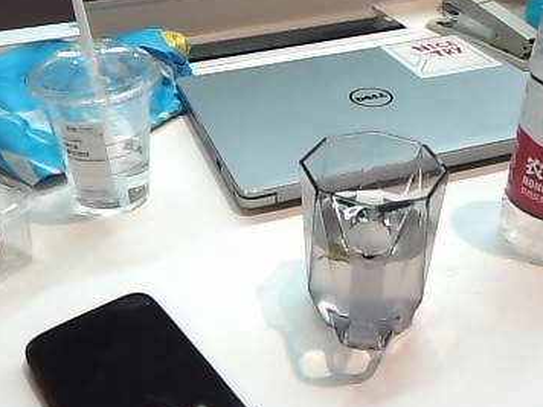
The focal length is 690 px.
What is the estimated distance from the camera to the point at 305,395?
0.384 meters

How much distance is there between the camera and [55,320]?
1.422 ft

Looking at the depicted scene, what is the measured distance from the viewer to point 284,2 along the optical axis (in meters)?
0.856

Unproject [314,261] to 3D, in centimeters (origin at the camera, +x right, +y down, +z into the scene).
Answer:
(2.5, 3.3, 39.4)

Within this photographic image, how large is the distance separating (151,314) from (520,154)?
255 mm

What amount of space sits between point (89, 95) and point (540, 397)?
1.070ft

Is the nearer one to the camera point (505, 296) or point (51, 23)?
point (505, 296)

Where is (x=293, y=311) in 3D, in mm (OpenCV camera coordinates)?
(14, 67, 437)

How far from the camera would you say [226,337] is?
1.380ft

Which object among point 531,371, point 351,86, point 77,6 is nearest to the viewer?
point 531,371

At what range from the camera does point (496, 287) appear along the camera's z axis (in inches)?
17.87

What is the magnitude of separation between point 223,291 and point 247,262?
3.3 centimetres

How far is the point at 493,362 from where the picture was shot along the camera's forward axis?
402 millimetres

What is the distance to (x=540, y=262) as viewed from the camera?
0.474 m

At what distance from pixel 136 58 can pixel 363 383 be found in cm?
27.5

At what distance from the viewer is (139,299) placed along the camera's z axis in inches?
17.00

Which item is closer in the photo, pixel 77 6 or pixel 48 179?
pixel 77 6

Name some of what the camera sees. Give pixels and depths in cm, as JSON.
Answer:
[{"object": "mug", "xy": [368, 237], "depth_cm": 34.7}, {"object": "black phone", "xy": [150, 394], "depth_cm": 37.4}]
